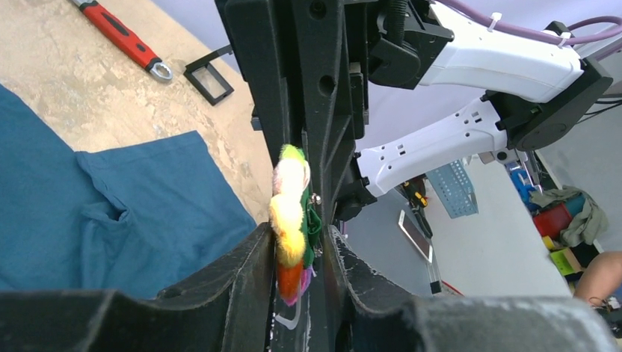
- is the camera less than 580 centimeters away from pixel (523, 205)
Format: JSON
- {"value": true}
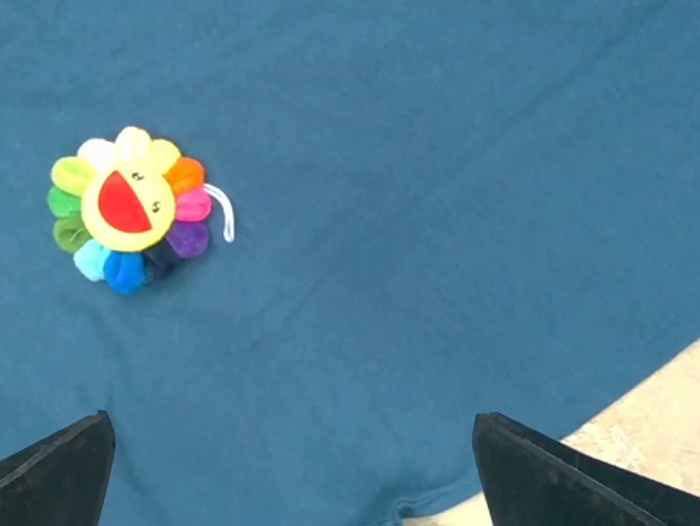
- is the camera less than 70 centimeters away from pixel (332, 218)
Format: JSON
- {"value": true}
